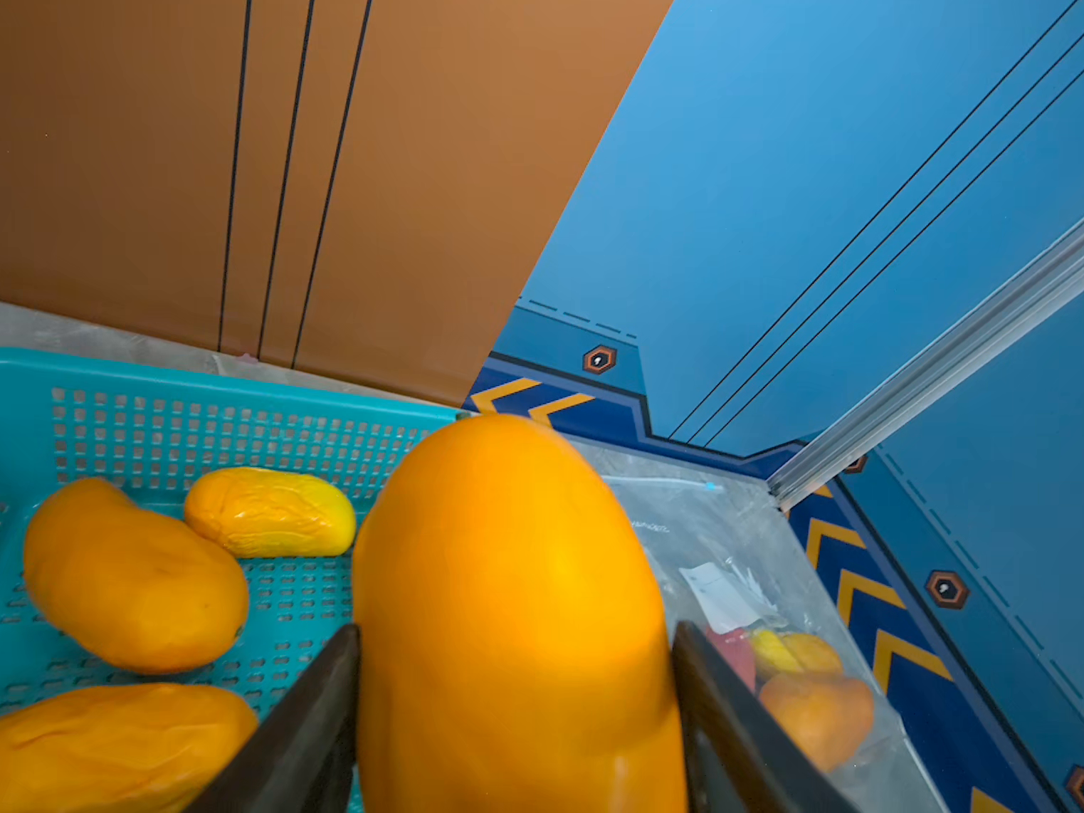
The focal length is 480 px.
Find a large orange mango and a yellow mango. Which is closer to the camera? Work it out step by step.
Large orange mango: pixel (518, 701), depth ≈ 7.3 cm
Yellow mango: pixel (262, 512), depth ≈ 34.5 cm
Comparison: 7.3 < 34.5
Closer to the camera: large orange mango
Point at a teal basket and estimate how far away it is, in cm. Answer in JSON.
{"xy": [6, 423], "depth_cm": 29.6}
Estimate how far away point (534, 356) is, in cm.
57.9
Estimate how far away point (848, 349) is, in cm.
65.1
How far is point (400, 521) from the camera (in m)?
0.092
